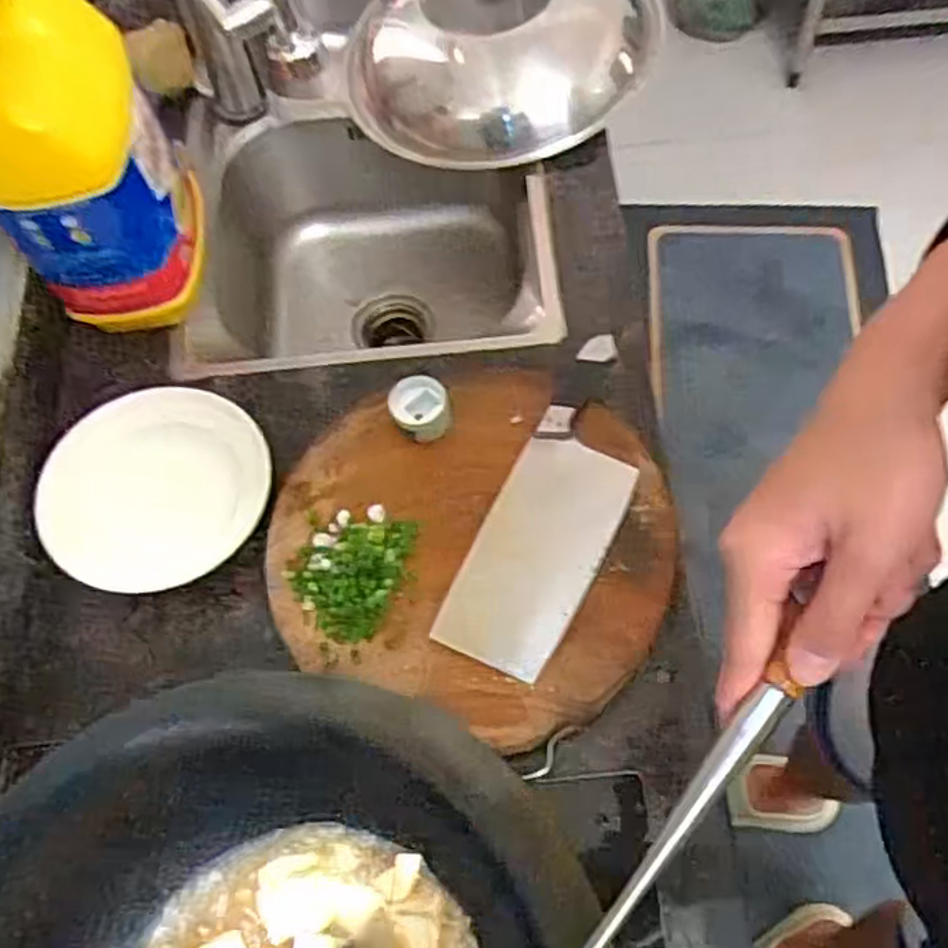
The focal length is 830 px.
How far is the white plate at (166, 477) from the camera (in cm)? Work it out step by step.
Endpoints: (34, 490), (271, 490)
Actual size ~ 20.4 cm
Size in pixels = 271 - 34 = 237 px
Distance from the camera = focal length * actual size / size in pixels = 830 * 20.4 / 237 = 71.4 cm
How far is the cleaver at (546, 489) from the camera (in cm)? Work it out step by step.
Endpoints: (613, 337), (449, 650)
Actual size ~ 30.3 cm
Size in pixels = sqrt((613 - 449)**2 + (650 - 337)**2) = 353 px
Distance from the camera = focal length * actual size / size in pixels = 830 * 30.3 / 353 = 71.2 cm
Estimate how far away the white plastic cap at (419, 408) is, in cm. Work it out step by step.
Endpoints: (419, 374), (419, 442)
Actual size ~ 6.0 cm
Size in pixels = 442 - 374 = 68 px
Distance from the camera = focal length * actual size / size in pixels = 830 * 6.0 / 68 = 73.2 cm
